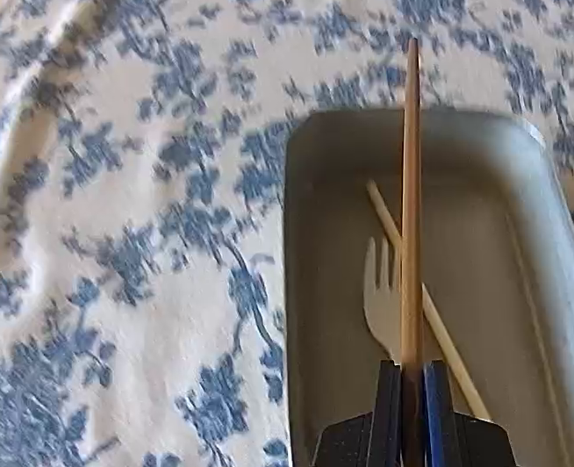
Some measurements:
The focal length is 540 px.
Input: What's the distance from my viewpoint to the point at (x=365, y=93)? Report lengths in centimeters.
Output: 32.4 centimeters
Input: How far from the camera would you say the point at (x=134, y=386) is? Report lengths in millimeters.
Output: 231 millimeters
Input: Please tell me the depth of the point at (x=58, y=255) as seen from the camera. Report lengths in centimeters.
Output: 26.8 centimeters
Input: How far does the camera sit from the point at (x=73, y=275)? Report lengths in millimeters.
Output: 262 millimeters
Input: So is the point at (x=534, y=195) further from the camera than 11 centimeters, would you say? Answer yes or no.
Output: yes
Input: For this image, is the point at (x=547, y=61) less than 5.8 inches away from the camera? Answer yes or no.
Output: no
